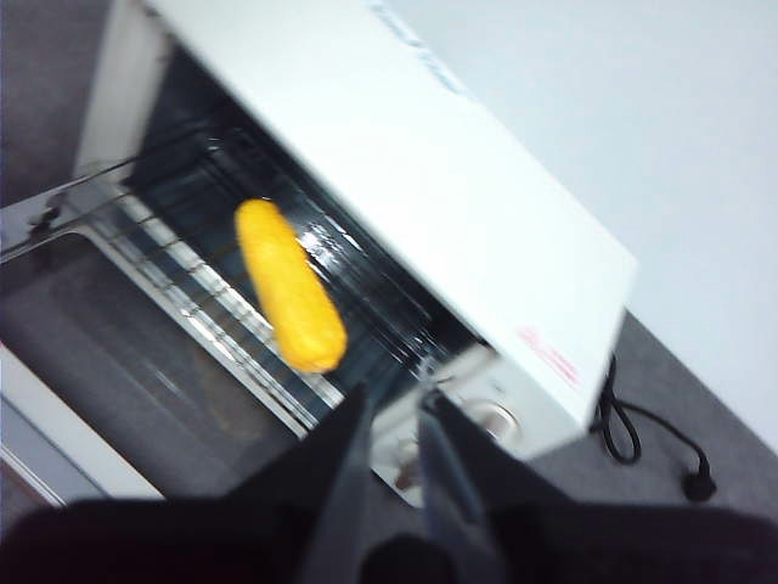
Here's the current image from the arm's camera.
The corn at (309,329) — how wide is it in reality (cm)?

3.9 centimeters wide.

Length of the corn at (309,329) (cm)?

Approximately 12.7 centimeters.

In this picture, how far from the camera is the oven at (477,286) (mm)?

The oven at (477,286) sits about 319 millimeters away.

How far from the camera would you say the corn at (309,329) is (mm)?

Somewhere near 343 millimeters.

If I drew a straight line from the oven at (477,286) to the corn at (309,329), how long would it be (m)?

Approximately 0.108 meters.

